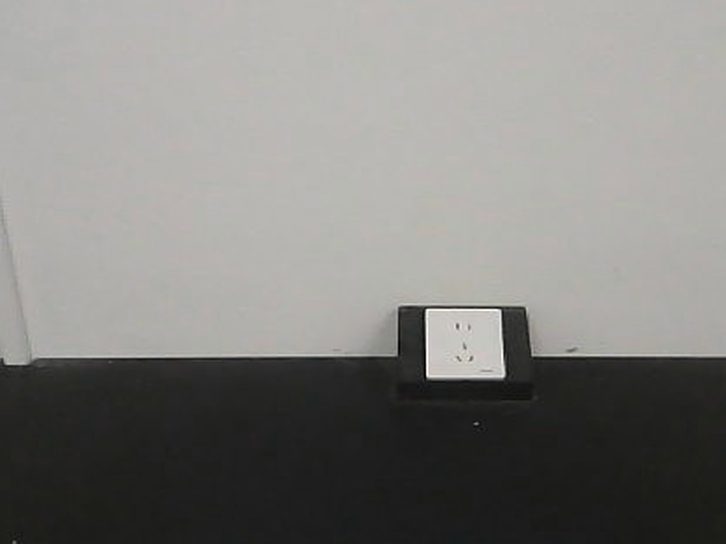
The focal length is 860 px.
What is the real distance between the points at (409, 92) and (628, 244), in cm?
29.3
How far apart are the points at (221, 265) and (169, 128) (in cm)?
16.1
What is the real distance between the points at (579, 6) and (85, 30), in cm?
48.9
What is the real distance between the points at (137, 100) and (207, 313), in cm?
24.8
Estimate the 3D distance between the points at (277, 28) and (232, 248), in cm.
24.4
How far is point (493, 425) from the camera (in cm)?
89.5
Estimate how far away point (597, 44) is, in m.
0.861
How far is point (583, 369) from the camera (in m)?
1.000
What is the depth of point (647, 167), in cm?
91.6
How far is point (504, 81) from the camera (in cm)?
87.7
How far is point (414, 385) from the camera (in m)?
0.925
